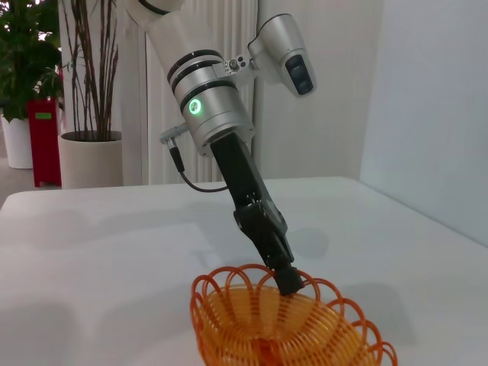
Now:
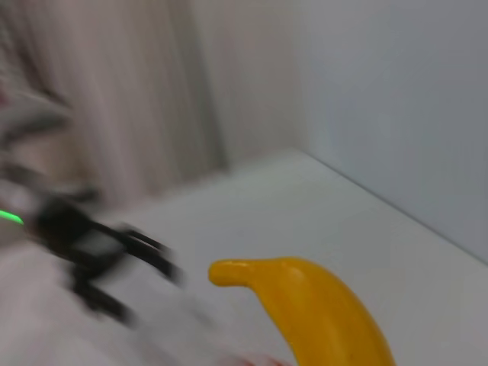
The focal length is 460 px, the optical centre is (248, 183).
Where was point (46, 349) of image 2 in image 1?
[31, 253]
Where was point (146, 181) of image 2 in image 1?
hidden
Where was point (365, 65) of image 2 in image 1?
[411, 64]
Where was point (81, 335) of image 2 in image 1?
[72, 249]
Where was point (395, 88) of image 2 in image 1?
[440, 81]
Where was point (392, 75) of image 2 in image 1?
[438, 69]
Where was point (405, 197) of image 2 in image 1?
[433, 200]
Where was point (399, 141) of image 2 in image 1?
[436, 138]
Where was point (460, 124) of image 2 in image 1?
out of view
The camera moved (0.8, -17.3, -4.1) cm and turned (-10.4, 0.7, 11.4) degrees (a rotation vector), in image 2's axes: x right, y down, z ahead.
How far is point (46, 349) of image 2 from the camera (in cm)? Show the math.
In image 1: (31, 253)
Lens distortion: small
Corrected for the turn = (31, 253) rotated by (10.4, -0.7, -11.4) degrees = (38, 211)
Parallax in y = 211 − 349 = -138 px
Pixels from centre = 211 − 183 = 28 px
Depth = (focal length × move down − pixels from centre × move ahead) / parallax = (460 × (-17.3) − 28 × (-4.1)) / (-138) = (-7958 − (-114.8)) / (-138) = -7843.2 / (-138) = 56.8 cm
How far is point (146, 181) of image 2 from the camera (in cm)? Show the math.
In image 1: hidden, so can't triangulate
Depth by eye ≈ 170.3 cm
